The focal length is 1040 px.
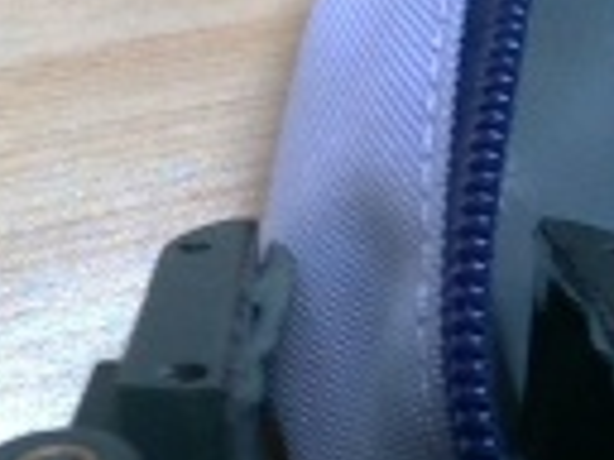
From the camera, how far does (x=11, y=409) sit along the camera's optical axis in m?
0.103

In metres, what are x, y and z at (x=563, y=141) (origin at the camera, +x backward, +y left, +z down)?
(-0.114, -0.028, -0.009)

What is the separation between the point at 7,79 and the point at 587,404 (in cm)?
7.4

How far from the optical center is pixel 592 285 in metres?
0.087

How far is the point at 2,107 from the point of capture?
0.117m

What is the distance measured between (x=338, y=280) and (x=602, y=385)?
0.022 m

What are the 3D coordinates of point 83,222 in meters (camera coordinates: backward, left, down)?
(-0.113, 0.024, -0.001)

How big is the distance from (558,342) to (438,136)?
0.026 meters

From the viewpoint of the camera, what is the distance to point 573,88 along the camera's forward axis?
0.119 m

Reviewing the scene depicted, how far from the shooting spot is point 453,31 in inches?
3.03

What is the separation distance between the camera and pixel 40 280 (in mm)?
109

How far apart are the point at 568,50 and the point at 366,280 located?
55 mm

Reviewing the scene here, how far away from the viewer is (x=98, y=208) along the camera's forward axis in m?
0.114

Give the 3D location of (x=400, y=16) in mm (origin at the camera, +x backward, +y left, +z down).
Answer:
(-84, -7, -17)

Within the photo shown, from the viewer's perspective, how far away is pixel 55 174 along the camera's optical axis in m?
0.115

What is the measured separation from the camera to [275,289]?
90 millimetres
